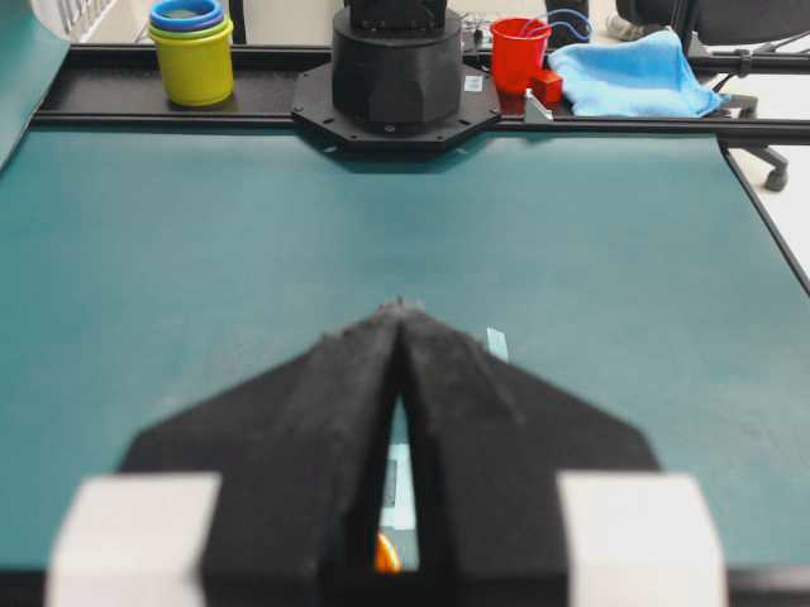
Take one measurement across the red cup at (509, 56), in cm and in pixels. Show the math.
Actual size: about 5.1 cm
Edges: (491, 56), (543, 56)
Size in pixels = 543 - 491 = 52 px
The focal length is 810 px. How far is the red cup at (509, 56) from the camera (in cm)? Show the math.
Depth = focal length * actual size / size in pixels = 810 * 5.1 / 52 = 79.4 cm
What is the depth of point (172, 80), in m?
0.793
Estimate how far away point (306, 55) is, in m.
0.892
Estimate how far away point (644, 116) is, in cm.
79.0
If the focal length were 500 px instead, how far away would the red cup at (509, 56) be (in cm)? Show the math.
Depth = focal length * actual size / size in pixels = 500 * 5.1 / 52 = 49.0 cm
